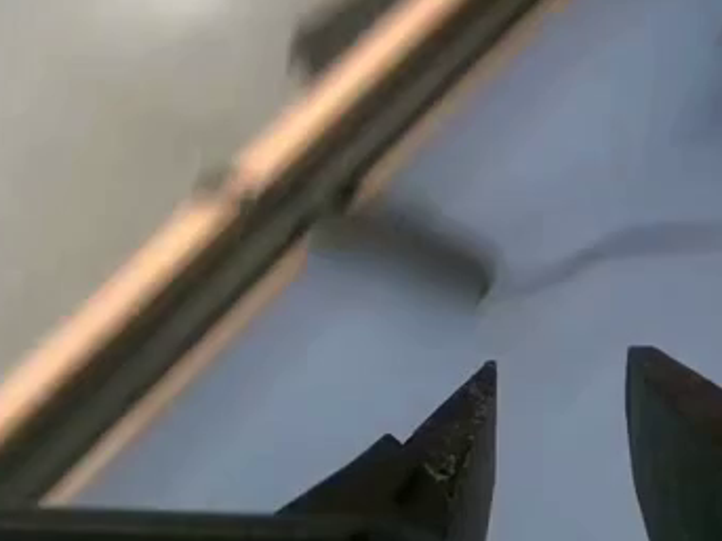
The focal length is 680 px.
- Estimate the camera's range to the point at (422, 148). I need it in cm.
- 25.1 cm
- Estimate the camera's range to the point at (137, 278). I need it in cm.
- 23.9 cm
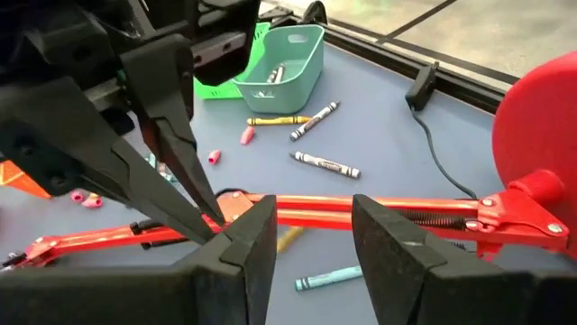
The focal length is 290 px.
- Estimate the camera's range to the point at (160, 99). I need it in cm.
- 11.9 cm
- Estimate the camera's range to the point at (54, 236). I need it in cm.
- 32.7 cm
